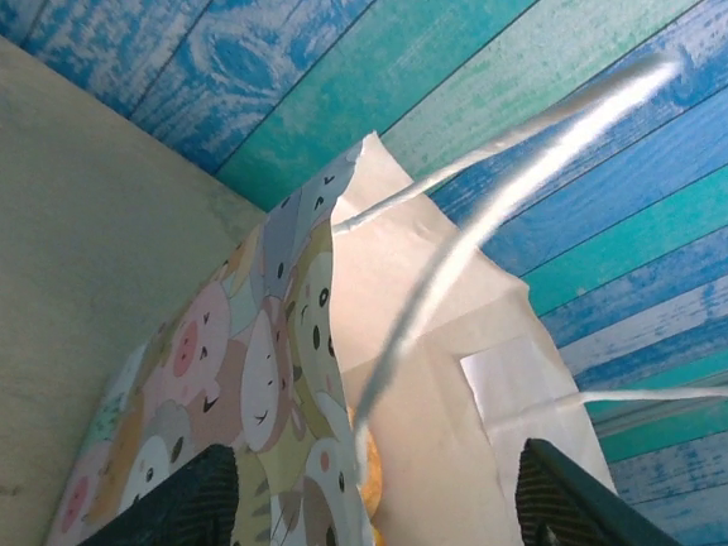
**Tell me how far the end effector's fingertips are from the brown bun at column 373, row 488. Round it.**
around 19 centimetres

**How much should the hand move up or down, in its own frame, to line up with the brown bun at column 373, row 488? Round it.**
down: 14 centimetres

